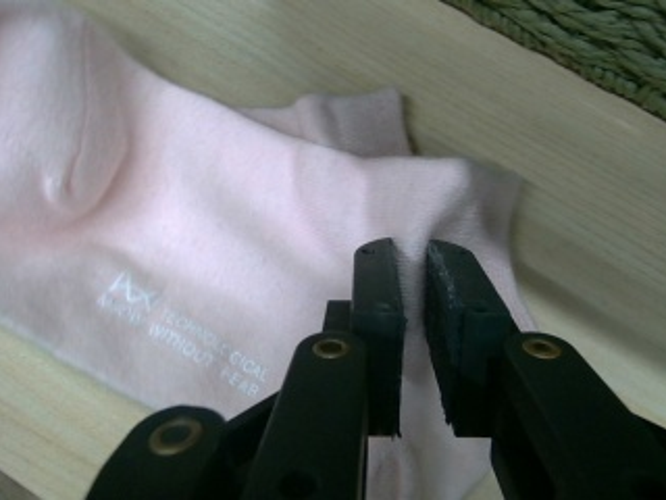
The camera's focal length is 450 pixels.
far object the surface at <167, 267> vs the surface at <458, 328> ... surface at <167, 267>
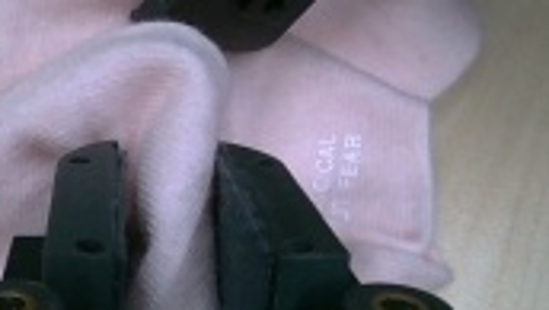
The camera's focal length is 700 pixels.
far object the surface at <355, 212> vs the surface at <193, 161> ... surface at <355, 212>
